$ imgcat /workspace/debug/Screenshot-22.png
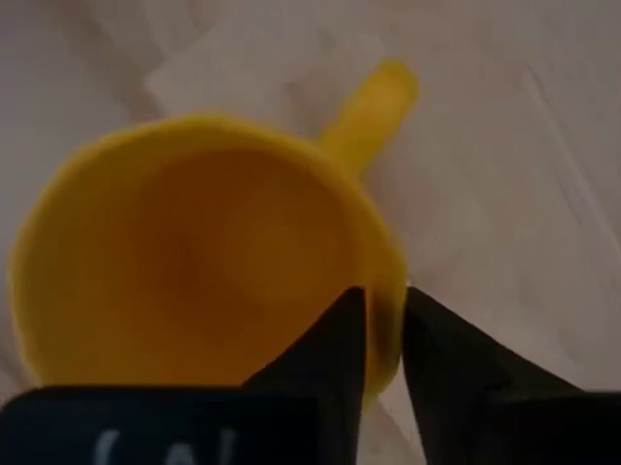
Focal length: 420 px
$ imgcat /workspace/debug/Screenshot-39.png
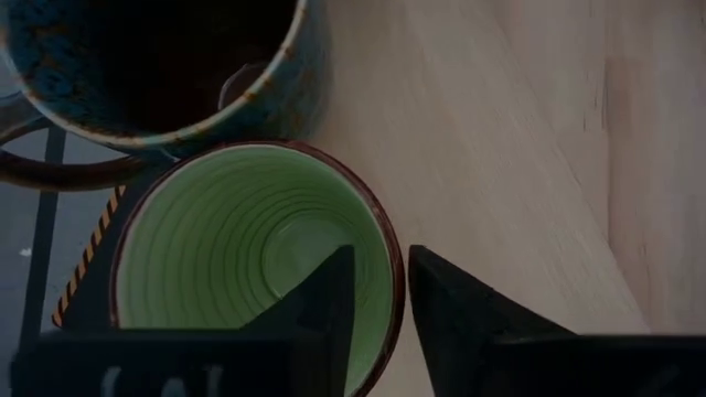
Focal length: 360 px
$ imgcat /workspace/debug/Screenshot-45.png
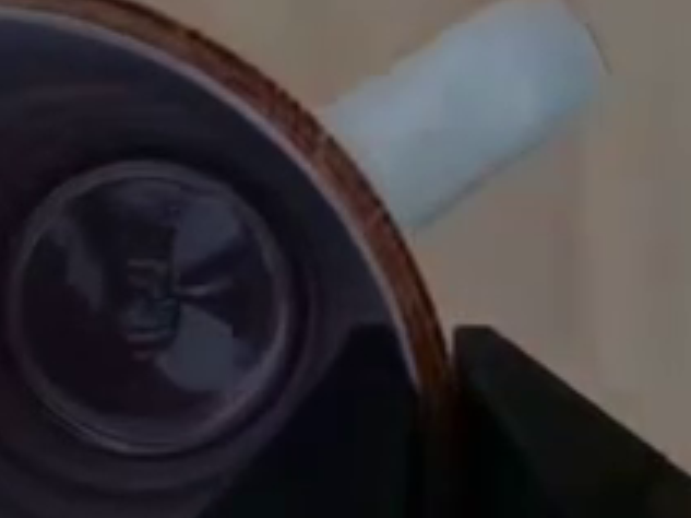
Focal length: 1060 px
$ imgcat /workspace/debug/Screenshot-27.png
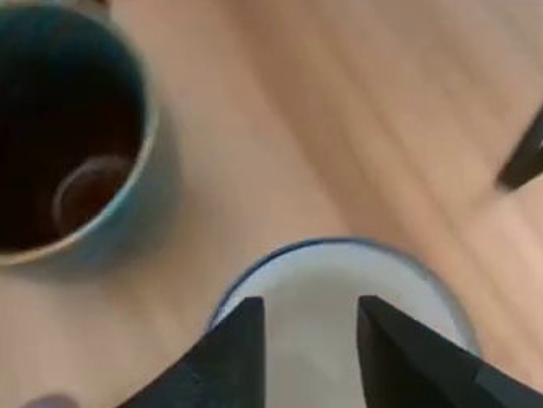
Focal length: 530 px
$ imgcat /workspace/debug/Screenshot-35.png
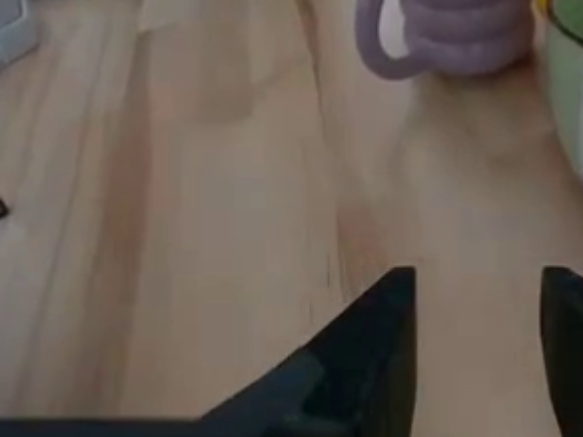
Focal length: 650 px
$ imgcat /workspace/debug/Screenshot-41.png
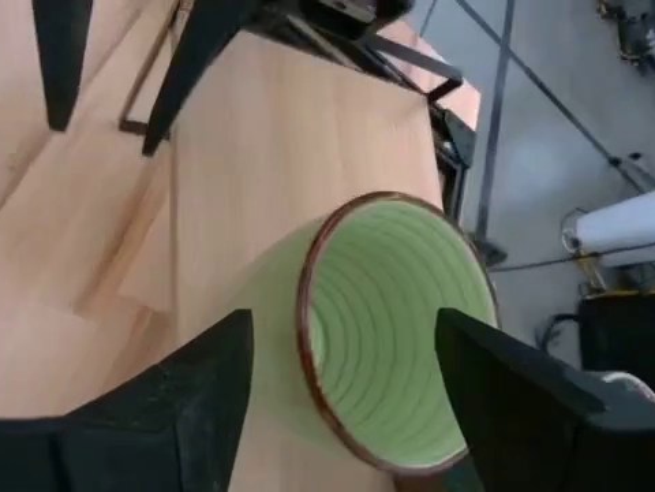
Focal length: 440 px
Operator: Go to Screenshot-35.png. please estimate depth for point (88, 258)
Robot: The depth is 39 cm.
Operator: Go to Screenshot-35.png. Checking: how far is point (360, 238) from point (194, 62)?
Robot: Just about 23 cm.
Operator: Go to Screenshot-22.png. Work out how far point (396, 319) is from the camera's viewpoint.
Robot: 10 cm from the camera.
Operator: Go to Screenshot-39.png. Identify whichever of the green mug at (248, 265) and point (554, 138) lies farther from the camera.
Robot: Point (554, 138) sits farther back.
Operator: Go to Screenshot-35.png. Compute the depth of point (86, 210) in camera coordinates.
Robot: Somewhere near 42 cm.
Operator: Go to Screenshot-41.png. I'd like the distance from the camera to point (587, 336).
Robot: Around 212 cm.
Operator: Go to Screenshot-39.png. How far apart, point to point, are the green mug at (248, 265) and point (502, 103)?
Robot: I get 16 cm.
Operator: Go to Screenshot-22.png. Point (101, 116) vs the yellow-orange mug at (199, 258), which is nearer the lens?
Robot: It's the yellow-orange mug at (199, 258).
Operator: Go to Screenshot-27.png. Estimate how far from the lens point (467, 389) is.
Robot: 7 cm or so.
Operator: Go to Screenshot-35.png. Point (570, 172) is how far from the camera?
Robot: Estimated at 33 cm.
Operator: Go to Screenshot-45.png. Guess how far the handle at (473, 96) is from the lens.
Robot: It's roughly 13 cm from the lens.
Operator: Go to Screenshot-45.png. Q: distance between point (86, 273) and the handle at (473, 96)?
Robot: Best guess: 6 cm.
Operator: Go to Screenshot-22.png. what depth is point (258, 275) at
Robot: Looks like 16 cm.
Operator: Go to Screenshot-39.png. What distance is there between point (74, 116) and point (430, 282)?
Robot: My estimate is 11 cm.
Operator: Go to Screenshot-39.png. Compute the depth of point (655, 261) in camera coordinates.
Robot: The camera is 32 cm from point (655, 261).
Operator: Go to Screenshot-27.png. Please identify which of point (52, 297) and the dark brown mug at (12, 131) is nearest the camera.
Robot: Going with the dark brown mug at (12, 131).
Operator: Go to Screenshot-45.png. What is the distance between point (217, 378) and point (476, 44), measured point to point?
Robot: Looks like 6 cm.
